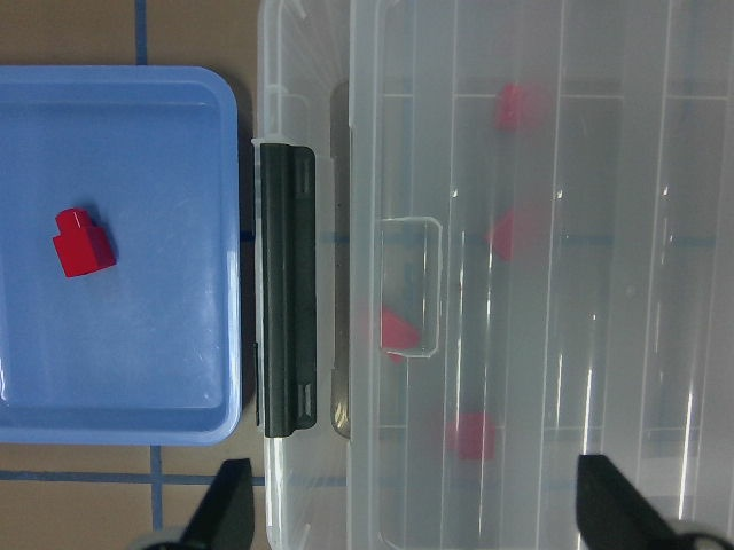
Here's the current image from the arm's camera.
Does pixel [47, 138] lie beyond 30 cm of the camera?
yes
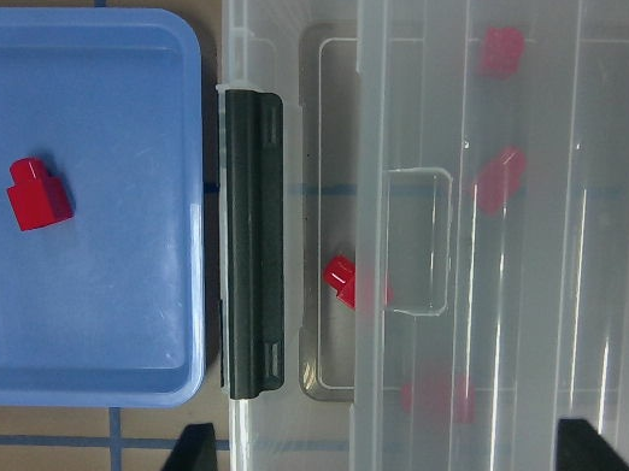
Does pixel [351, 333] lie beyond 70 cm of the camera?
no
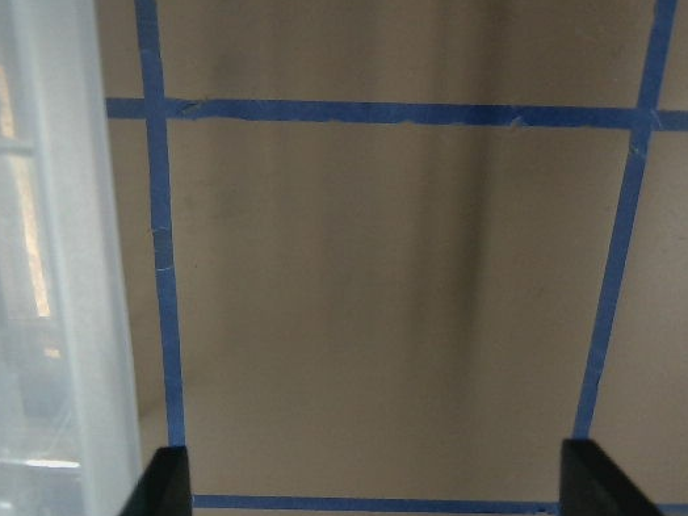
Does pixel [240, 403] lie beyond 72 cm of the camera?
no
